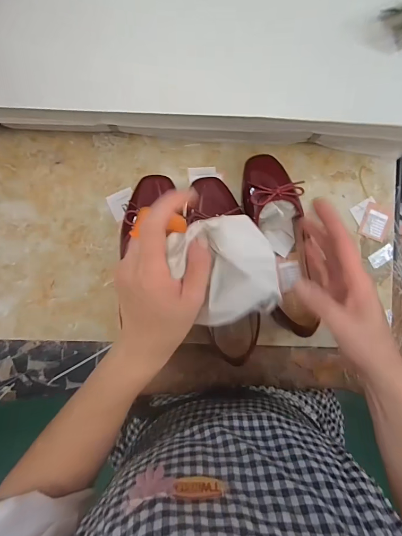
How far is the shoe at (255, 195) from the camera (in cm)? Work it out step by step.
Opposite edges: (268, 154), (290, 331)
Actual size parallel to the image plane ≈ 23.0 cm
Size in pixels = sqrt((290 - 268)^2 + (331 - 154)^2) = 178 px
Focal length ≈ 310 px
Distance = focal length * actual size / size in pixels = 310 * 23.0 / 178 = 40.1 cm
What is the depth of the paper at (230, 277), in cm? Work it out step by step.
Opposite edges: (200, 220), (237, 320)
Actual size parallel to the image plane ≈ 8.9 cm
Size in pixels = sqrt((237 - 200)^2 + (320 - 220)^2) = 107 px
Distance = focal length * actual size / size in pixels = 310 * 8.9 / 107 = 25.8 cm
